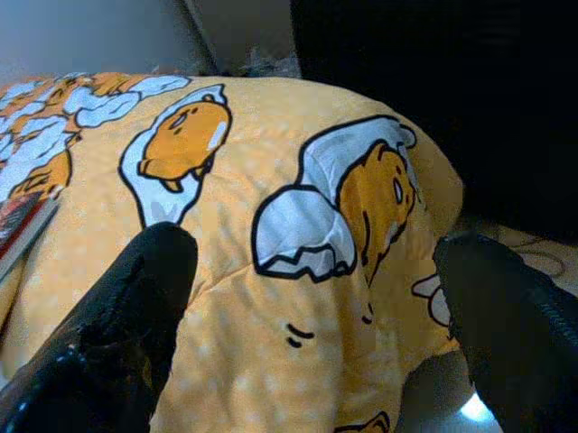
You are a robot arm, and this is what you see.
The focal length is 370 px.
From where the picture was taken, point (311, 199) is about 35 cm away.
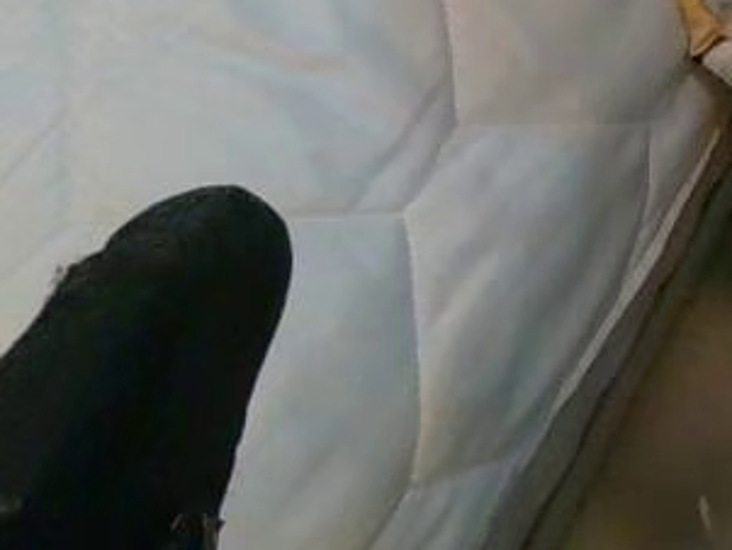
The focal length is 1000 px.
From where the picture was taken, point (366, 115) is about 30 cm away.
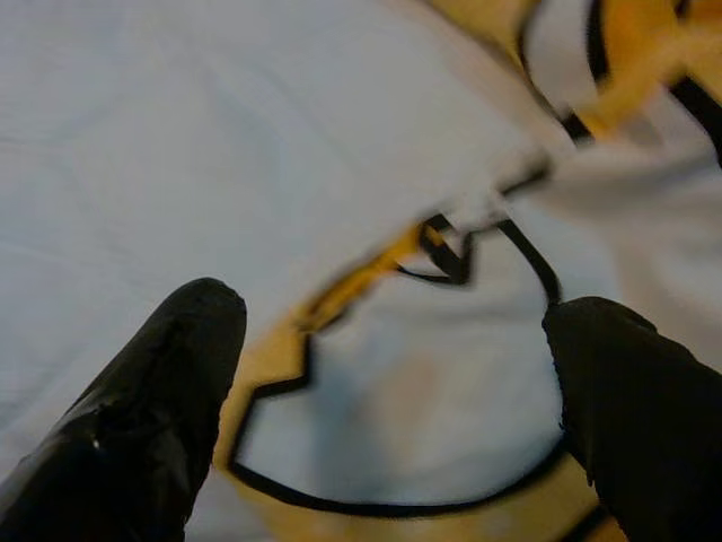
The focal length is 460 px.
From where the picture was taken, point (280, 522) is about 16 cm away.
